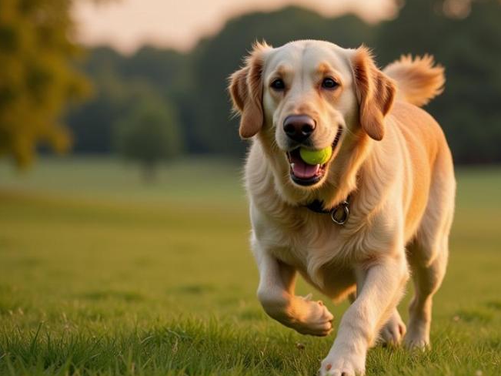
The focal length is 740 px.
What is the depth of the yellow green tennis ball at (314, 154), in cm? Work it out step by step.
Opposite edges: (299, 156), (332, 153)
Actual size ≈ 18.7 cm
Apparent size = sqrt((332 - 299)^2 + (156 - 153)^2) = 33 px
Distance from the camera = focal length * actual size / apparent size = 740 * 18.7 / 33 = 419.3 cm
